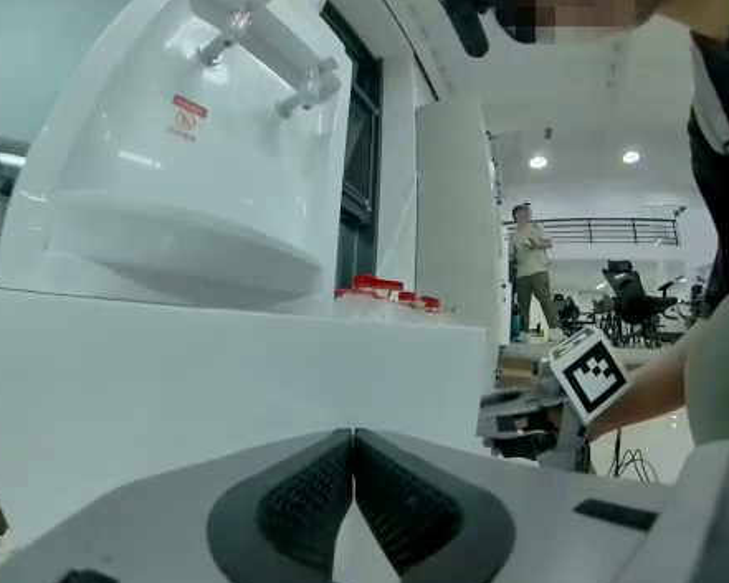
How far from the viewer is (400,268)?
1377 millimetres

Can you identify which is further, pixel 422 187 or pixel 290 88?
pixel 422 187

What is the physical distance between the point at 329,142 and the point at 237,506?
0.364m

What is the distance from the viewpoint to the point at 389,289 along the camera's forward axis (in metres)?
0.583

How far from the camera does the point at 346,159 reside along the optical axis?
159.3 centimetres

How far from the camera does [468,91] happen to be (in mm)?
2249

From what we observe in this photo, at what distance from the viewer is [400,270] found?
137.6cm

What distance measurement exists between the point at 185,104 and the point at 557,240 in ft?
25.848

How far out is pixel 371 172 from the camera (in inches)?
60.08

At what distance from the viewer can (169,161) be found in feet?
0.502

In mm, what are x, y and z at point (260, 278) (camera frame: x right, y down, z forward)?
(-81, -11, 185)

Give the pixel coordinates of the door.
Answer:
(232, 377)

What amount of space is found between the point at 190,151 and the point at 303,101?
14.1 centimetres

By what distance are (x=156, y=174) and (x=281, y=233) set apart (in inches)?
5.23

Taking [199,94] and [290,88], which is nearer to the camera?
[199,94]

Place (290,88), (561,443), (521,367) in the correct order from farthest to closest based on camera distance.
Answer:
(521,367) → (290,88) → (561,443)

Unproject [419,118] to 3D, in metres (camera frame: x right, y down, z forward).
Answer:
(0.371, -1.149, 1.467)

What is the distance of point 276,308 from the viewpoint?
0.724ft
